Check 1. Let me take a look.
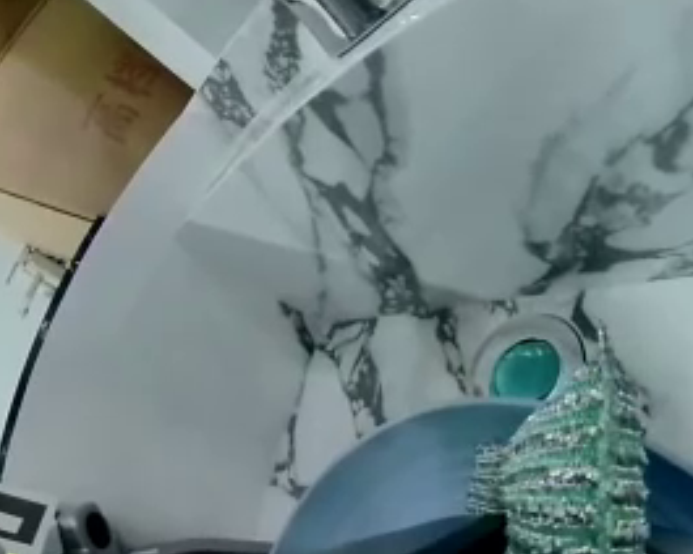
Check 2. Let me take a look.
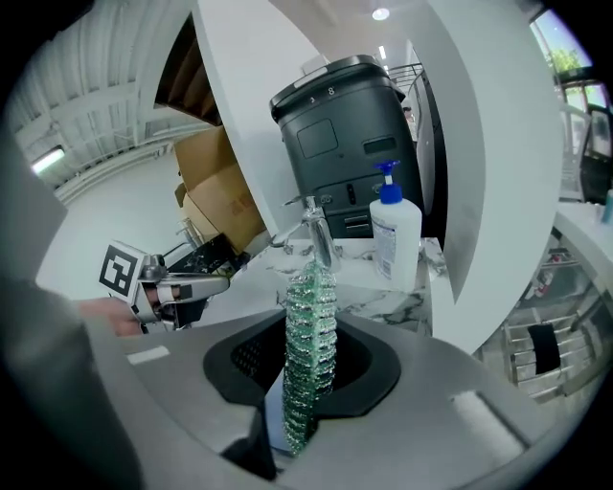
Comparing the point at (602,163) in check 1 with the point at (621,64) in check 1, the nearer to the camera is the point at (621,64) in check 1.
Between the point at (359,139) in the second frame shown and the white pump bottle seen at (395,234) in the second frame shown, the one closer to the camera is the white pump bottle seen at (395,234) in the second frame shown.
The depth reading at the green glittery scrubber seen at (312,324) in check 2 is 7.1 centimetres.
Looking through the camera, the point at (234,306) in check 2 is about 32.9 centimetres away.
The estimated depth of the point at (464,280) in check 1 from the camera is 19.2 centimetres.
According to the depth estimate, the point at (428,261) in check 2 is 19.1 centimetres from the camera.
